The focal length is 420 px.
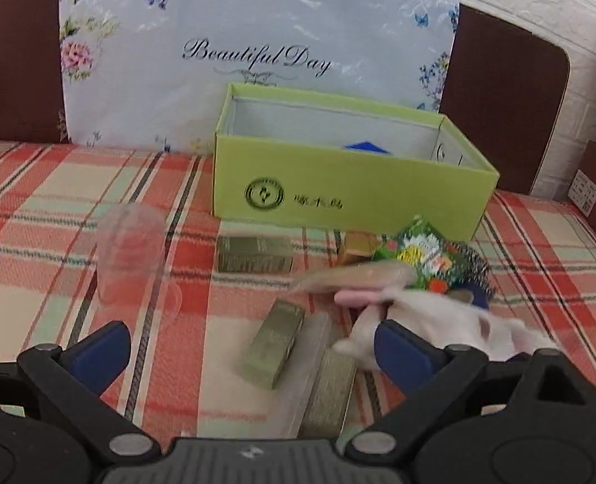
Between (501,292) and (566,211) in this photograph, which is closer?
(501,292)

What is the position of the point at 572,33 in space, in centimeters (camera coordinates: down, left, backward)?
(-30.5, -43.0, -46.7)

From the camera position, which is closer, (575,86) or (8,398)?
(8,398)

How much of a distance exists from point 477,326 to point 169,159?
1.302 feet

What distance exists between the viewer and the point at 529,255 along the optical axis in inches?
17.45

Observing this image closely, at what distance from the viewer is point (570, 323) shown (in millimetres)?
359

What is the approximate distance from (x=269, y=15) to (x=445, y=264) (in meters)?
0.326

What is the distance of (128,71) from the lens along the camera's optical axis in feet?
1.425

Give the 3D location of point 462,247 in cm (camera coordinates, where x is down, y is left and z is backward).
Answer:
(0.6, -15.1, -35.8)

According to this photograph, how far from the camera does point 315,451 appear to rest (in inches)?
2.41

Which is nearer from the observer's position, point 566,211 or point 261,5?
point 261,5

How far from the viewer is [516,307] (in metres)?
0.367

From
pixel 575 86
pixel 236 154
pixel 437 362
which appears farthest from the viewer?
pixel 575 86

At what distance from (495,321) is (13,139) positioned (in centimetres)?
59.6

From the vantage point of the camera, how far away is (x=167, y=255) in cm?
33.7

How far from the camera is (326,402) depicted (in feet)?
0.755

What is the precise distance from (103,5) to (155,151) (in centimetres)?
20.3

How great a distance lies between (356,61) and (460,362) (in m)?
0.441

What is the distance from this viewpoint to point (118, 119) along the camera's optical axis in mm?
471

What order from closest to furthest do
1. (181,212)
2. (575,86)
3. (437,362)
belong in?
(437,362)
(181,212)
(575,86)

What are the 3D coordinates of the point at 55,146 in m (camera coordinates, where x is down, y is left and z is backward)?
(-0.122, 0.311, -0.456)

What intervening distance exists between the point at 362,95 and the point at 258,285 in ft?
0.944

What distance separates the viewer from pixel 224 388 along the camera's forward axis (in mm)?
250
